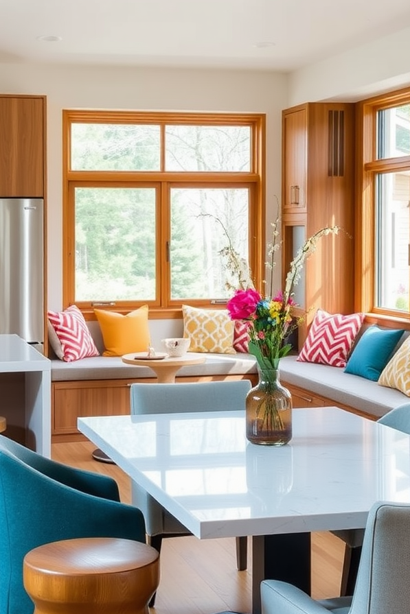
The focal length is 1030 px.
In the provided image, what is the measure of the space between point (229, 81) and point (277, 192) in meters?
0.93

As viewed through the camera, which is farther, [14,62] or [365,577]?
[14,62]

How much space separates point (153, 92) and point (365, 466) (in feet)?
17.4

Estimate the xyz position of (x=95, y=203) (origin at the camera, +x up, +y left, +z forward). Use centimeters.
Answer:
(80, 84, 797)

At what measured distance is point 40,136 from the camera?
712 cm

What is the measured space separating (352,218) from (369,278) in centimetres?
48

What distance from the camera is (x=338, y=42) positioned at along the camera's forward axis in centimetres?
668

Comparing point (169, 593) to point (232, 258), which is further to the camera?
point (169, 593)

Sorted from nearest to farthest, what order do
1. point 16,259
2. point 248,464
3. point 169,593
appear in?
point 248,464
point 169,593
point 16,259

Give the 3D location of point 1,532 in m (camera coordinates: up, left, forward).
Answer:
(-0.70, 0.63, 3.19)

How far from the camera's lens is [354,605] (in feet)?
7.04

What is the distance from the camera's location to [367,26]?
613 centimetres

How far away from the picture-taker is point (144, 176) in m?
8.01

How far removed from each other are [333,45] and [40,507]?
4.56 metres

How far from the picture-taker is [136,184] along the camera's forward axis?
8.03 m

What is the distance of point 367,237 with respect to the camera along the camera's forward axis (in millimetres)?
7531

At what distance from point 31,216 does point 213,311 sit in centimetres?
167

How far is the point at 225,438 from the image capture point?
11.1 ft

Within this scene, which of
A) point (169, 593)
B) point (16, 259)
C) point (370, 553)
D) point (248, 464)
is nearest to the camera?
point (370, 553)

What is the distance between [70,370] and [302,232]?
207 cm

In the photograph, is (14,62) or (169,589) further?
(14,62)

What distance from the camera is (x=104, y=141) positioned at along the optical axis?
26.1 feet

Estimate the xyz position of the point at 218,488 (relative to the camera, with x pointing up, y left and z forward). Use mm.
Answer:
(-467, -33, 2669)
